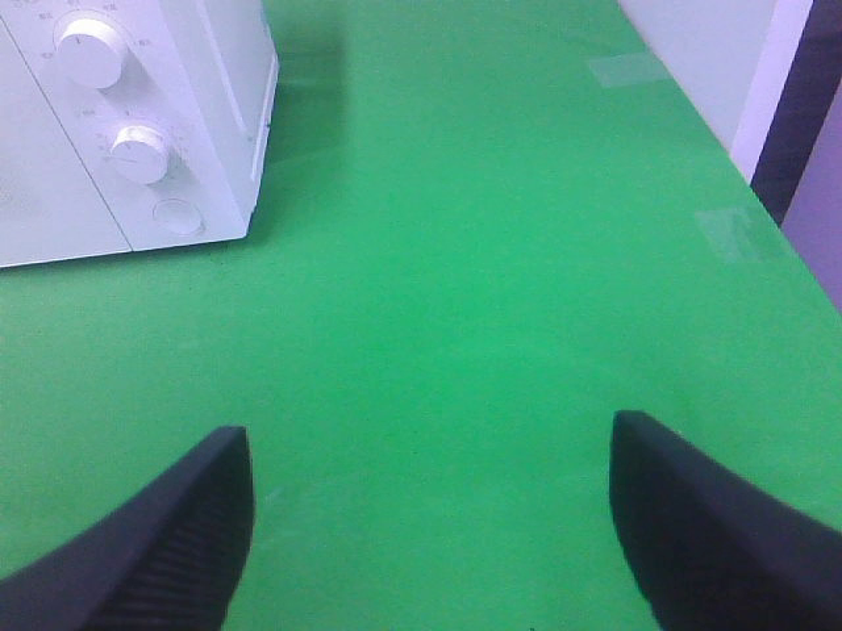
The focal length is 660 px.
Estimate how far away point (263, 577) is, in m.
0.360
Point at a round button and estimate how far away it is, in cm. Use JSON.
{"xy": [176, 216], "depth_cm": 50.5}
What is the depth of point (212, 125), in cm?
46.8
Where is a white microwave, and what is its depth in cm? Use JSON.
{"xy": [136, 101], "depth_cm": 43.5}
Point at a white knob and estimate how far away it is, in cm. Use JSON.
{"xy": [92, 51], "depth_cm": 39.2}
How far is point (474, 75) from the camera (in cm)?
69.6
